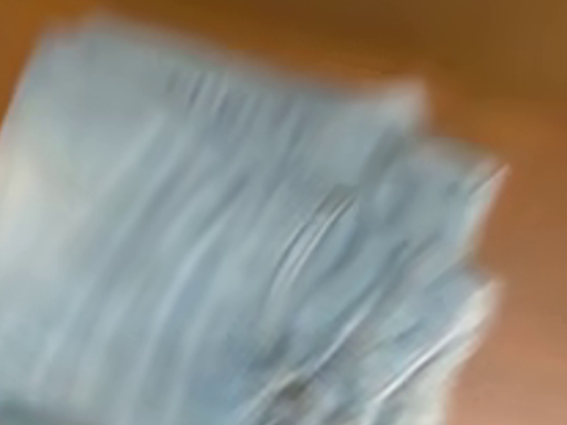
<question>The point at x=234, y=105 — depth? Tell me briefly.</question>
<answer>Around 51.2 centimeters.</answer>
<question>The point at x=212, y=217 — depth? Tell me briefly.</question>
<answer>Around 47.3 centimeters.</answer>
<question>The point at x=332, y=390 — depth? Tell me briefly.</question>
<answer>Around 47.2 centimeters.</answer>
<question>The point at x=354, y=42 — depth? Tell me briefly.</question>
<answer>Around 53.3 centimeters.</answer>
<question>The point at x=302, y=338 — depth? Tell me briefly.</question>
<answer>Around 47.1 centimeters.</answer>
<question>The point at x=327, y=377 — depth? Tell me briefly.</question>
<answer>Around 47.3 centimeters.</answer>
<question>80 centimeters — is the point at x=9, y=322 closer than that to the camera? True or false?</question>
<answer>true</answer>
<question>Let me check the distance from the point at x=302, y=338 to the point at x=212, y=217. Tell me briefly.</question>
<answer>The distance is about 8.0 centimeters.</answer>
